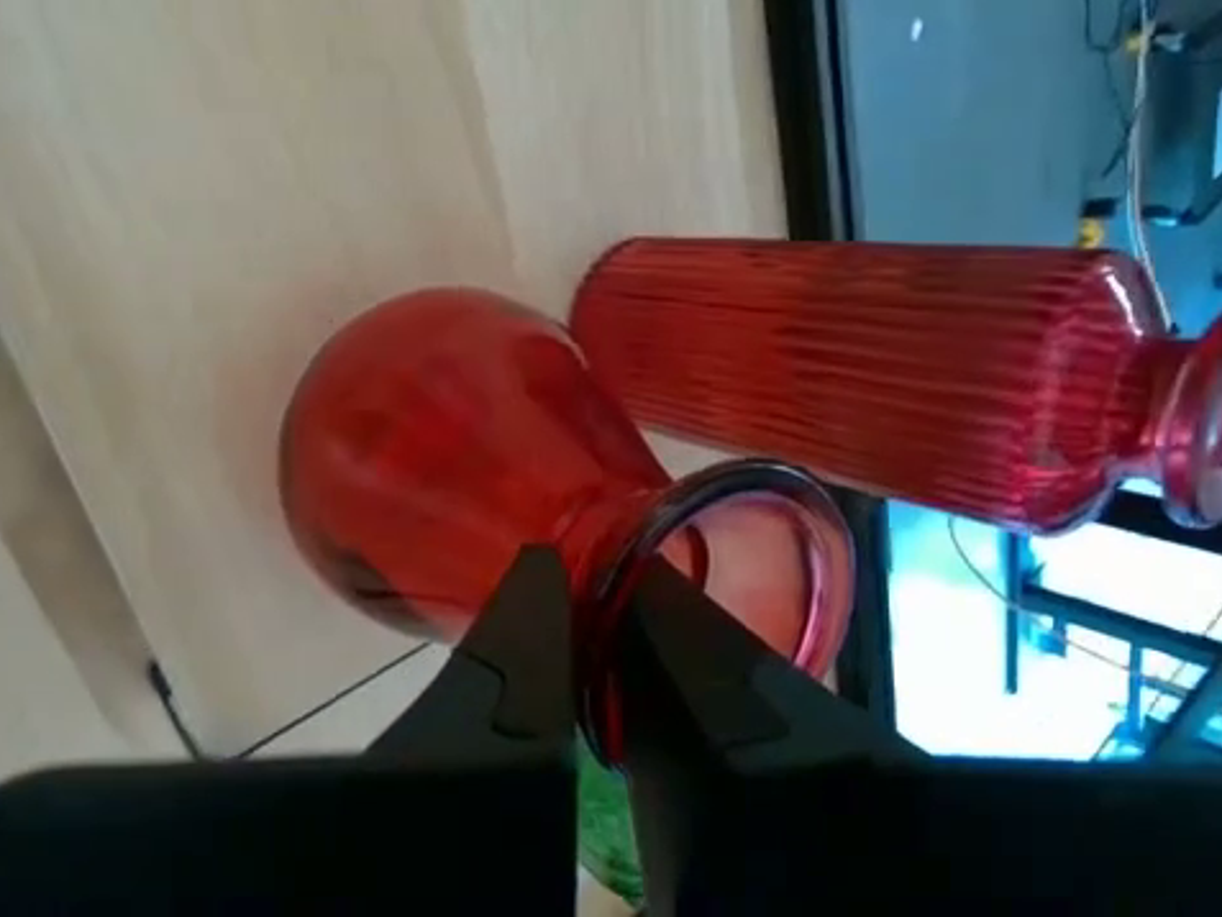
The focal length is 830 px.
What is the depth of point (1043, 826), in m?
0.04
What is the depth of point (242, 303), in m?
0.17
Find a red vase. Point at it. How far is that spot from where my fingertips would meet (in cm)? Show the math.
Where the fingertips would meet: at (581, 600), depth ~ 10.9 cm
Red vase: at (969, 377), depth ~ 15.7 cm
Forward = object depth - fingertip depth = 15.7 - 10.9 = 4.8 cm
Right of the fingertips ~ 7.9 cm
Down from the fingertips ~ -3.4 cm
Distance = sqrt(forward**2 + right**2 + down**2) = sqrt(4.8**2 + 7.9**2 + (-3.4)**2) = 9.8 cm
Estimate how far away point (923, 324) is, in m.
0.16
